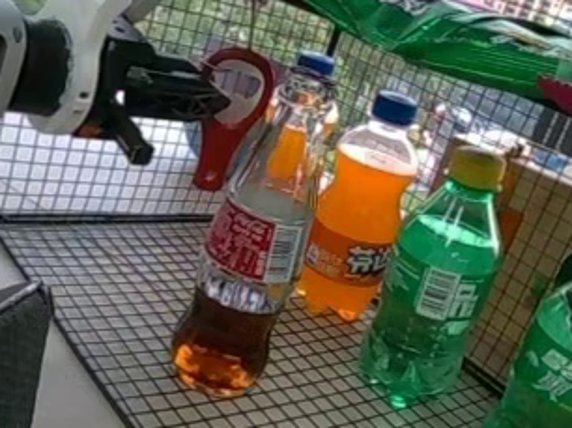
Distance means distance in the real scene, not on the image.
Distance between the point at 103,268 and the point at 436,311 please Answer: 7.7 inches.
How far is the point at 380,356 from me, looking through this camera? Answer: 15.9 inches.
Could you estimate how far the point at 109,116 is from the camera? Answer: 14.8 inches.
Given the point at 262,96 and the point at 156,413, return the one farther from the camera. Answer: The point at 262,96.
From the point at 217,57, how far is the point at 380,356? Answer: 7.5 inches.
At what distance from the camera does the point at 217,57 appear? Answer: 16.5 inches.
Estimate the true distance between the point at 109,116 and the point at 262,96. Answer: 3.9 inches.
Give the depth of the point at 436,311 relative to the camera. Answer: 15.2 inches.
